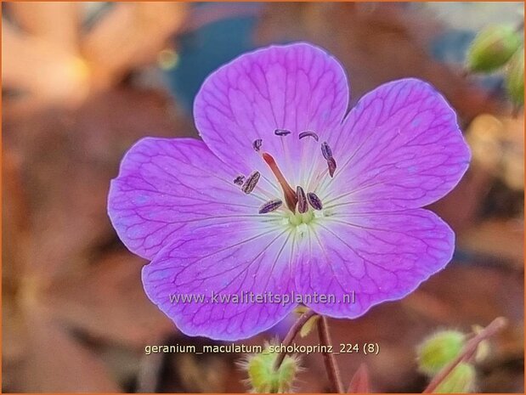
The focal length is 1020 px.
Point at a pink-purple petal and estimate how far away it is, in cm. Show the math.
Position in the image: (223, 276)
Endpoints: (146, 291), (292, 268)
Size in pixels = √((292 - 146)² + (291 - 268)²) = 148 px
Actual size ≈ 1.4 cm
Distance from the camera = focal length · actual size / size in pixels = 1020 · 1.4 / 148 = 9.6 cm
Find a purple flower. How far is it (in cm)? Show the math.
Position in the image: (291, 194)
Endpoints: (126, 242), (465, 143)
Size in pixels = √((465 - 126)² + (242 - 143)²) = 353 px
Actual size ≈ 3.4 cm
Distance from the camera = focal length · actual size / size in pixels = 1020 · 3.4 / 353 = 9.8 cm
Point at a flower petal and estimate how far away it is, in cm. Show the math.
Position in the image: (172, 192)
Endpoints: (108, 207), (263, 192)
Size in pixels = √((263 - 108)² + (207 - 192)²) = 156 px
Actual size ≈ 1.5 cm
Distance from the camera = focal length · actual size / size in pixels = 1020 · 1.5 / 156 = 9.8 cm
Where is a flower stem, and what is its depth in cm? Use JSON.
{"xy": [329, 356], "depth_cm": 10.6}
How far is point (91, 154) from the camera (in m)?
0.132
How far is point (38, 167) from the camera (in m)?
0.133
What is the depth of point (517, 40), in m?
0.111
